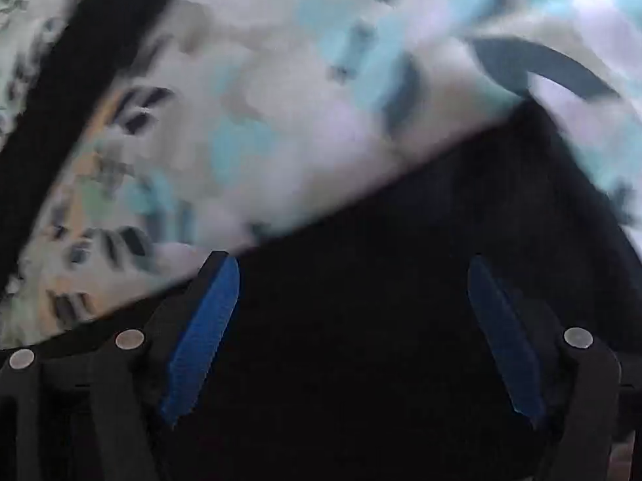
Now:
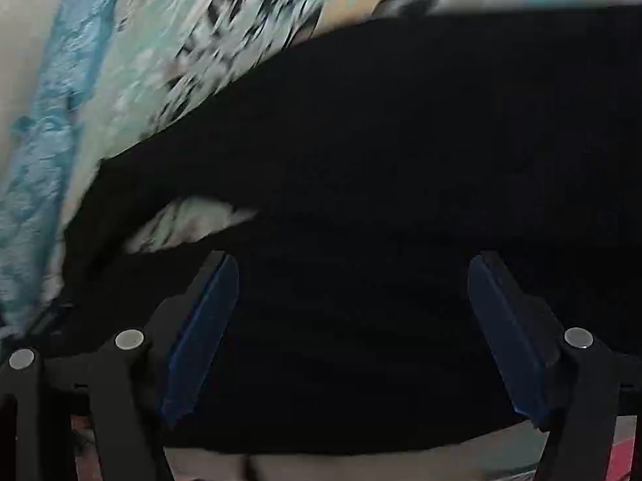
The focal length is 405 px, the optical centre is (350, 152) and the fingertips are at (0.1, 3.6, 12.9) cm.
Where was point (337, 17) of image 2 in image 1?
[86, 127]
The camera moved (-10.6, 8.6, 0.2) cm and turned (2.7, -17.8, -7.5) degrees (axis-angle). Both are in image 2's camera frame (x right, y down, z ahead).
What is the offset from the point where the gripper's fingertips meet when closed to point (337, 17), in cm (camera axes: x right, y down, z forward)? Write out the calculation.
Same point in image 1: (86, 127)
Lens distortion: noticeable, but triangulation still works here
Corrected for the turn = (86, 127) rotated by (-2.7, 17.8, 7.5) degrees = (243, 126)
Disparity in y = 126 - 17 = 109 px
Pixels from centre = 126 - 152 = -26 px
Depth = (focal length × move down - pixels from centre × move ahead) / disparity = (405 × 8.6 - (-26) × 0.2) / 109 = (3483 - (-5.2)) / 109 = 3488.2 / 109 = 32.0 cm
Right of the camera ≈ -1.0 cm
Down from the camera ≈ -11.1 cm
From the fingertips = (right, down, depth) - fingertips = (-1.0, -11.1, 32.0) - (0.1, 3.6, 12.9) = (-1.1, -14.7, 19.1) cm
Between the fingers? no
